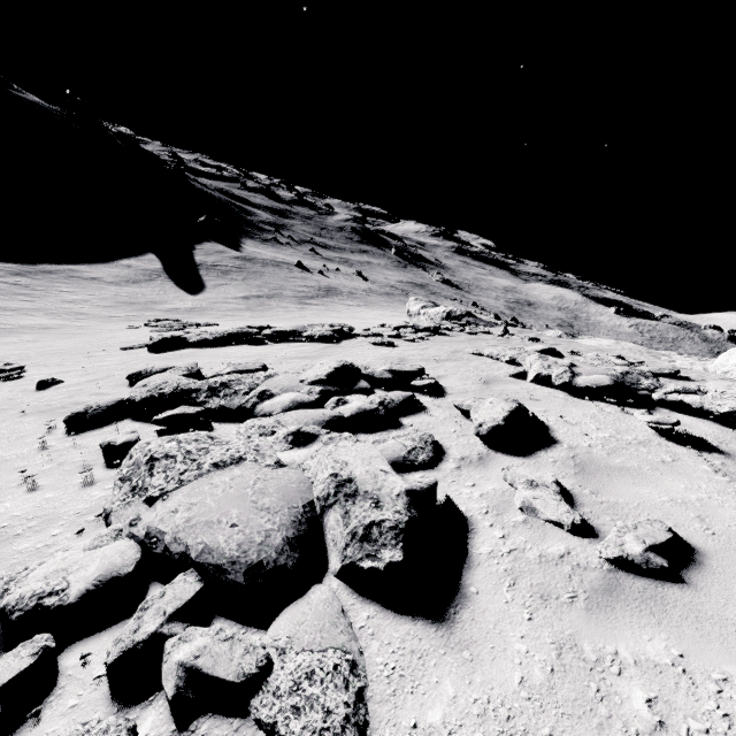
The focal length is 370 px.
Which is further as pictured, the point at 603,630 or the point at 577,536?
the point at 577,536

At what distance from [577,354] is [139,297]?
120ft

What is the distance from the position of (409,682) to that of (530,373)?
23.9 feet

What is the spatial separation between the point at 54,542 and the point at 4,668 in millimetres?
1653

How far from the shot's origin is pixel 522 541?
318 centimetres

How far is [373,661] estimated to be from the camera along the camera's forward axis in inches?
89.8

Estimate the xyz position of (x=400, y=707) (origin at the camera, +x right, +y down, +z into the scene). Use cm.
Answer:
(18, 188, 204)

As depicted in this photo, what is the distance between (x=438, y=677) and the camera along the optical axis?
7.13ft

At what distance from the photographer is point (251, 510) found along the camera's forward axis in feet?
10.6

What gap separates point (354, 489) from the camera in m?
3.37

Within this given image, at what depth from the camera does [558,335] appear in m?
27.2

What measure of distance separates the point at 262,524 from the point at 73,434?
519 centimetres

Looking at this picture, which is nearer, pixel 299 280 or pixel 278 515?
pixel 278 515

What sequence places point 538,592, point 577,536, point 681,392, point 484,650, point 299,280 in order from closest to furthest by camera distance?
point 484,650, point 538,592, point 577,536, point 681,392, point 299,280

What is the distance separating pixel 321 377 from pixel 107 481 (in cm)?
358

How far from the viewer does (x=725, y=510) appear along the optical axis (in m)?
3.46

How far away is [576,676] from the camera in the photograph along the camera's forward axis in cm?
213

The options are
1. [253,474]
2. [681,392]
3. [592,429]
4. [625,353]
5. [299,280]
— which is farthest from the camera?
[299,280]

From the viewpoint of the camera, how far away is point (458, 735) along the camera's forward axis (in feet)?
6.24

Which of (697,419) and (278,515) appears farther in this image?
(697,419)

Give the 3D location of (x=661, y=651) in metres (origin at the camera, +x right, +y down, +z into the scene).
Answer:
(1.79, 1.73, 2.24)

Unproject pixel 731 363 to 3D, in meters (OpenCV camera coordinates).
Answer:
(15.19, -0.17, 15.36)

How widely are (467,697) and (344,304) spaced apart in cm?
4531
